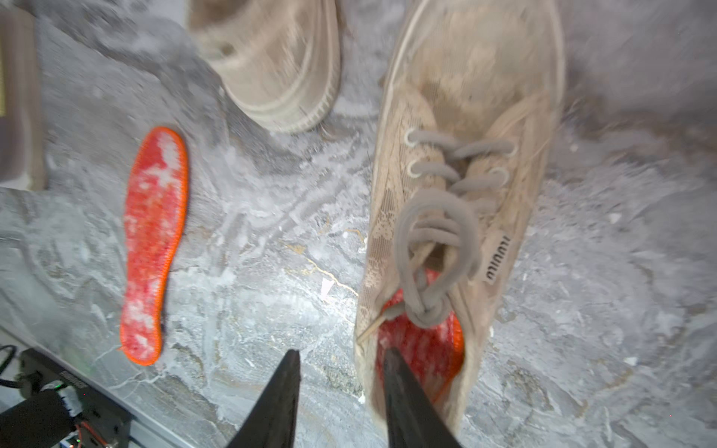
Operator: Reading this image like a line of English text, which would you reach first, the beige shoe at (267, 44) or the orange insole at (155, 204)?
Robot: The orange insole.
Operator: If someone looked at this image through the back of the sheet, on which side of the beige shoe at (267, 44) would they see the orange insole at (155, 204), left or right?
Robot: Right.
